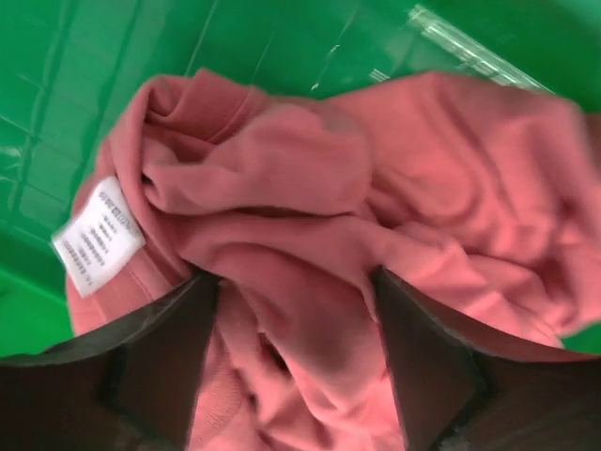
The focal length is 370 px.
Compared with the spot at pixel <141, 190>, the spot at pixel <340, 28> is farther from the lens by 2.9 cm.
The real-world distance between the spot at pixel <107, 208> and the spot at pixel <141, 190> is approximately 2.0 cm.
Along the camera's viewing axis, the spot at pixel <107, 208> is 14.1 cm out.
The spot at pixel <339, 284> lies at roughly 14.5 cm from the camera.
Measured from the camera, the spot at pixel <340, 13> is 15.9 cm away.
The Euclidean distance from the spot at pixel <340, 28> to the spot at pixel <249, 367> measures 15.1 cm.
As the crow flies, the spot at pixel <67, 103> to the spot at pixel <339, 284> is 15.6 cm.
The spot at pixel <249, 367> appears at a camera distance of 15.1 cm.
